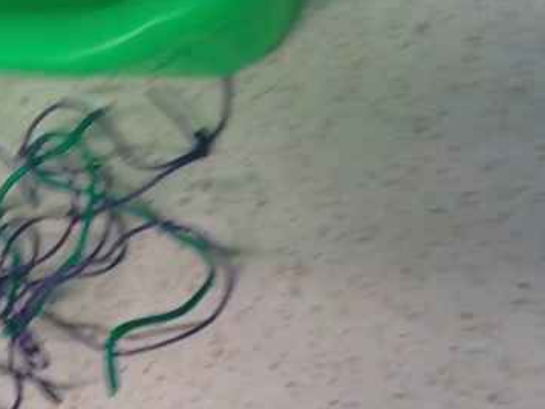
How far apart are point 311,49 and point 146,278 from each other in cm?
10.9

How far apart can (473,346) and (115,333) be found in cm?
13.5

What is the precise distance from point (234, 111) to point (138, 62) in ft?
0.303

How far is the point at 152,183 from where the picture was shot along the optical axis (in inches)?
9.13

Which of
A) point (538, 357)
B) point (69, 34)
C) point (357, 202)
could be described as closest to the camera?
point (69, 34)

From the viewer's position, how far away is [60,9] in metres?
0.267

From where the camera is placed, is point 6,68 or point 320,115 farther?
point 320,115

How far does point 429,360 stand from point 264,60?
12.9cm

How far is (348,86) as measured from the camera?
22.6cm

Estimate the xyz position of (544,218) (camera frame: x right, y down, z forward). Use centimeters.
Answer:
(9.1, 0.5, 19.7)

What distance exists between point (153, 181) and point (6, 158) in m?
0.080

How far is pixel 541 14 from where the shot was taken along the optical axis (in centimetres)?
21.0

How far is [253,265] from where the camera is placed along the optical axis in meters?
0.224

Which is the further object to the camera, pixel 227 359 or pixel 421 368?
pixel 227 359

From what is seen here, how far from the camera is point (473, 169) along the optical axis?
20.7 centimetres

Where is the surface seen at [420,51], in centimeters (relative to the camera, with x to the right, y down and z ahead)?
(5.4, -5.6, 22.1)

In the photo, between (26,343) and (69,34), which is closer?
(69,34)

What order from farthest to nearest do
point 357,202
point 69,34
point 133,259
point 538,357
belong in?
point 133,259 > point 357,202 > point 538,357 > point 69,34

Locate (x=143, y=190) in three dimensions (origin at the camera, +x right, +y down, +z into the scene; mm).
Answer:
(-50, -5, 235)

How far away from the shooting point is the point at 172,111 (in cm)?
24.7

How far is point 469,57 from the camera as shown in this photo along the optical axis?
0.215 meters

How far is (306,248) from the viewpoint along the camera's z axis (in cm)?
21.9

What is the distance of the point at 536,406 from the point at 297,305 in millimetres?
86
